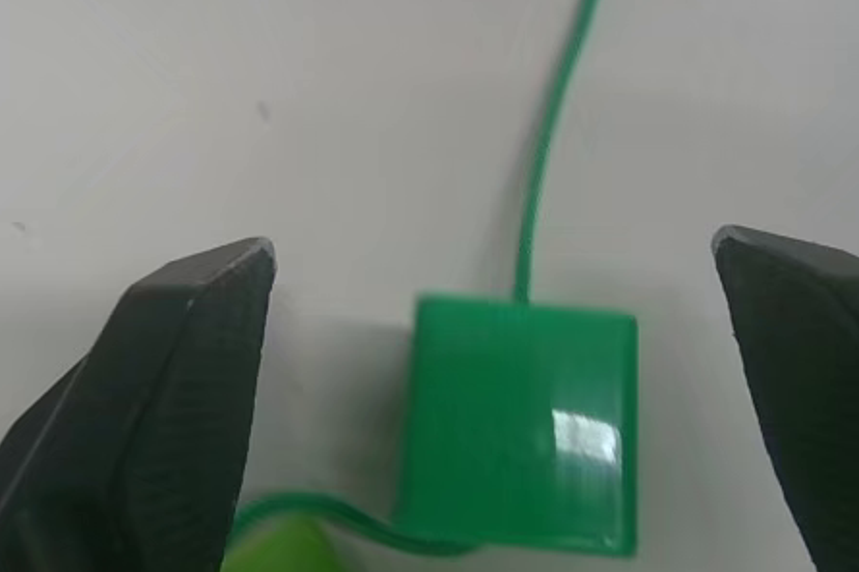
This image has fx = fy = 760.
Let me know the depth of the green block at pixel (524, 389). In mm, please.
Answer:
88
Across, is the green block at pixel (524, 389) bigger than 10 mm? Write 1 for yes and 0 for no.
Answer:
1
